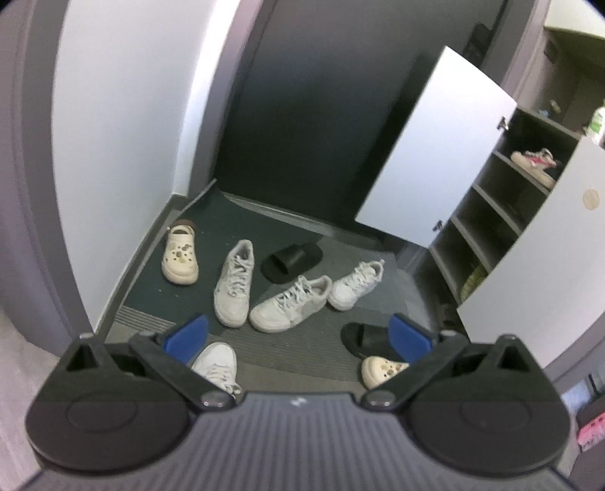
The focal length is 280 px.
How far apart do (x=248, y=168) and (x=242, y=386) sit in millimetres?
864

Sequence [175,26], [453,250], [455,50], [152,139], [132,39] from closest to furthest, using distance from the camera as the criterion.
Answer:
1. [132,39]
2. [175,26]
3. [152,139]
4. [455,50]
5. [453,250]

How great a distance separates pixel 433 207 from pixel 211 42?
1.006 metres

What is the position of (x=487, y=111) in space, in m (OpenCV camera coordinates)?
(0.687, -0.507, 0.768)

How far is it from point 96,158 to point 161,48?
27.9 centimetres

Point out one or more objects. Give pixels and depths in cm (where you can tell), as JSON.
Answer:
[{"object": "dark mat", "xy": [212, 222], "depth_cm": 101.8}, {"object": "black slide", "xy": [291, 261], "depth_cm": 94.5}, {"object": "shoe cabinet", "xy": [488, 211]}, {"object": "white wall", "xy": [124, 113], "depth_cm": 40.8}, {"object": "cream clog", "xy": [180, 256], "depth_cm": 75.7}]

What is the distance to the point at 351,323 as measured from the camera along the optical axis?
870mm

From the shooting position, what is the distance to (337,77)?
0.915 m

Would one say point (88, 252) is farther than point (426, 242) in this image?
No

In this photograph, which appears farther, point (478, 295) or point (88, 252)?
point (478, 295)

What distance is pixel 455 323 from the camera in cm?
104.3

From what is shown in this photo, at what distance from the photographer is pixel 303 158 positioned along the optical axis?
1125 mm

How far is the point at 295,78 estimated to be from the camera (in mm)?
918

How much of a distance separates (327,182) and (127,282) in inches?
34.65

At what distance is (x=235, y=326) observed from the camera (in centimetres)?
72.2

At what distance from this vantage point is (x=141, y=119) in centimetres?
49.9

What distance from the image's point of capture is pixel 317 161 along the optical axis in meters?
1.135

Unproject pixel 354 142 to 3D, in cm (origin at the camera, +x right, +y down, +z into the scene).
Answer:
(22.2, -44.1, 108.4)
